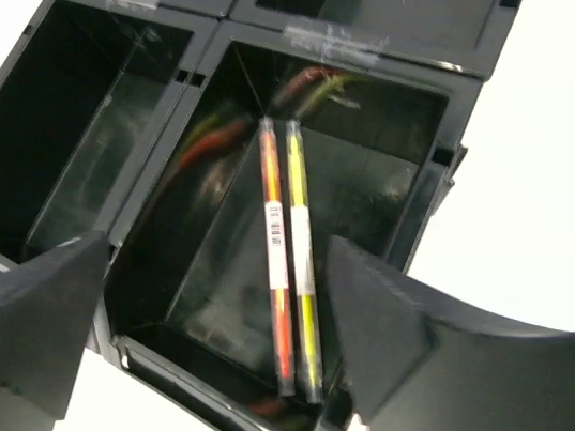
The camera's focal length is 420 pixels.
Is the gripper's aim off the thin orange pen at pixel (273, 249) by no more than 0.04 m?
no
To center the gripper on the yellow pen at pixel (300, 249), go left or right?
right
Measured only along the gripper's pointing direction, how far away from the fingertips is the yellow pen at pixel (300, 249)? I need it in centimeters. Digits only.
4.3
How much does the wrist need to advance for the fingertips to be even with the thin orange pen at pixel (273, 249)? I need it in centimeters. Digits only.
4.4
